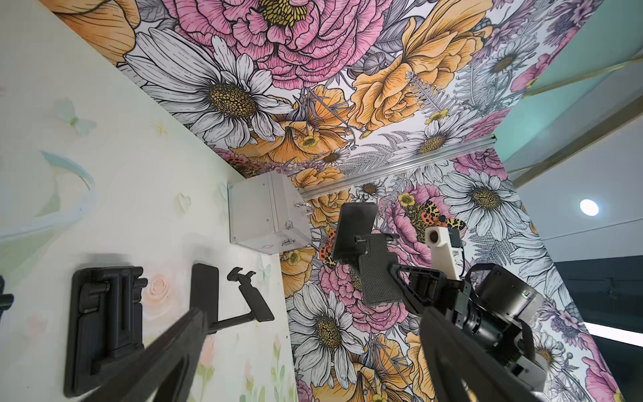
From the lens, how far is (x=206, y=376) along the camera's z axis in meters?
0.389

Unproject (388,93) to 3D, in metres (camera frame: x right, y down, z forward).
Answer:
(0.189, -0.243, 0.578)

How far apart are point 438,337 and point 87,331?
329mm

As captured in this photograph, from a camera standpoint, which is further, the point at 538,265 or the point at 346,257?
the point at 538,265

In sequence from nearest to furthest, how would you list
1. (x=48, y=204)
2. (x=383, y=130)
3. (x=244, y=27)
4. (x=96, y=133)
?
1. (x=48, y=204)
2. (x=96, y=133)
3. (x=244, y=27)
4. (x=383, y=130)

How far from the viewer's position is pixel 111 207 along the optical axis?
0.986 feet

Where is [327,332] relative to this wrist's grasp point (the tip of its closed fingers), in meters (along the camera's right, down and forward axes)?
(0.046, 0.437, 0.753)

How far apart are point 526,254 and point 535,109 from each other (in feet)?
2.241

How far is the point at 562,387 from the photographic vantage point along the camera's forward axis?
68.8cm

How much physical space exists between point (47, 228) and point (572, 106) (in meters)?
1.844

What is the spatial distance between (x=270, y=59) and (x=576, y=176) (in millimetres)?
2466

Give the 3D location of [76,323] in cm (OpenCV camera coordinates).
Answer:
(-24.3, 12.4, 22.9)

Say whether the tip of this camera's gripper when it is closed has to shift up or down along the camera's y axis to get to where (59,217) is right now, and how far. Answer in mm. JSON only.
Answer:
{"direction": "up", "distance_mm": 27}

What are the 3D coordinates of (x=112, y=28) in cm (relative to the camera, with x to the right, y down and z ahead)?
(-29.2, -22.5, 32.4)

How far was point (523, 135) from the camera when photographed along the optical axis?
4.214 ft

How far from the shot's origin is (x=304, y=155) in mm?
744

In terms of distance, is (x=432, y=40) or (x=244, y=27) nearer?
(x=244, y=27)

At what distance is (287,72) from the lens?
0.454 meters

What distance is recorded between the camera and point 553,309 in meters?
0.744

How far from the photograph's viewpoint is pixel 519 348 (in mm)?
342

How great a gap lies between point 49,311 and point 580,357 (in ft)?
4.078

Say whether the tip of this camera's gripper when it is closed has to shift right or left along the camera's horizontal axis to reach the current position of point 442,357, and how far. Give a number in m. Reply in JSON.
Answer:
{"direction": "right", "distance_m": 0.048}

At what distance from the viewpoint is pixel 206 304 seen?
1.381 feet

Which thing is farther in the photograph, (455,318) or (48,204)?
(455,318)

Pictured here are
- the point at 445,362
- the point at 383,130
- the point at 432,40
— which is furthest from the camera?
the point at 383,130

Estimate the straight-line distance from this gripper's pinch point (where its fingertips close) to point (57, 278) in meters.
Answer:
0.297

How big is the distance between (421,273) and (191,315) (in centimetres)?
34.6
